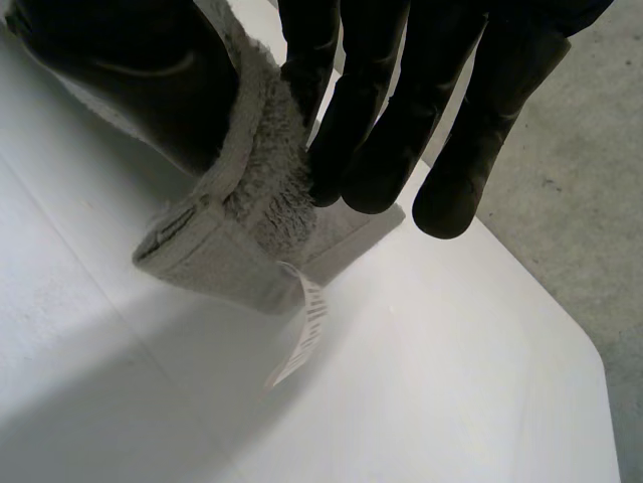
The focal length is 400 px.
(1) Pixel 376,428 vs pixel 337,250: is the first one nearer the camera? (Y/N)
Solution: Y.
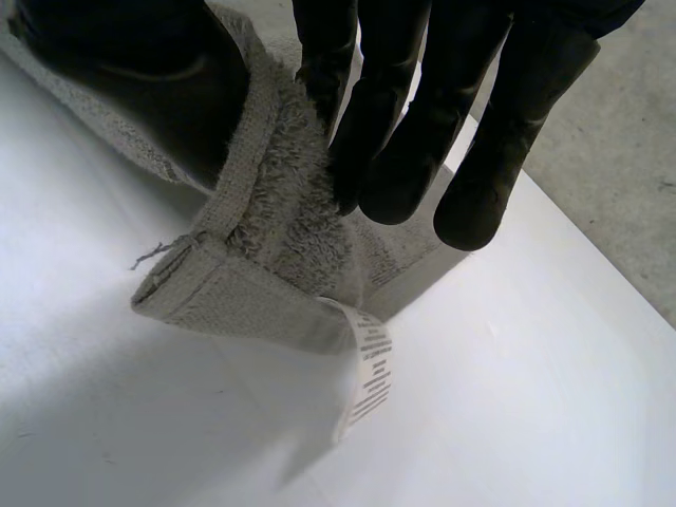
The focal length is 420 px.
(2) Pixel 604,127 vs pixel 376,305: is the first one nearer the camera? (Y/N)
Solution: N.
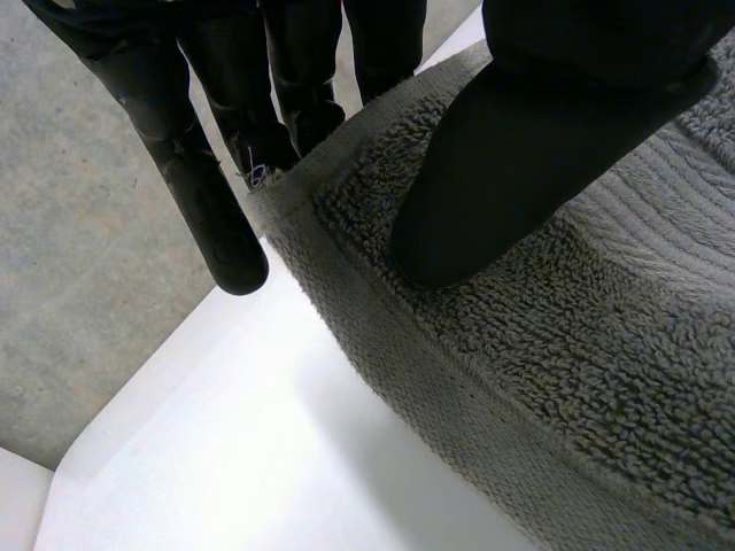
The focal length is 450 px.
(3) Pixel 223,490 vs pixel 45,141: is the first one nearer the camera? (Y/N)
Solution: Y.
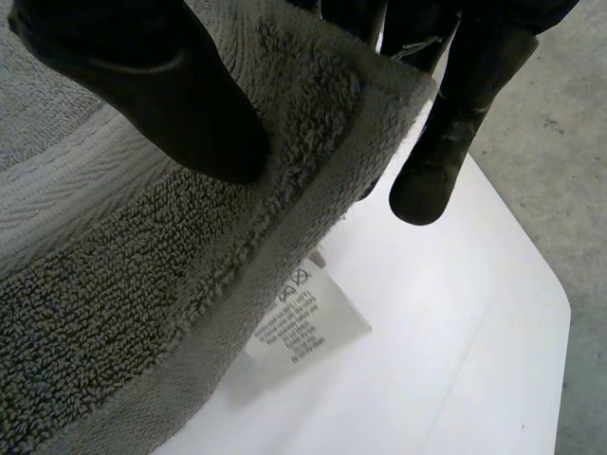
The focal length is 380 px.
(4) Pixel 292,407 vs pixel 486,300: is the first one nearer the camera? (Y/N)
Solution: Y.
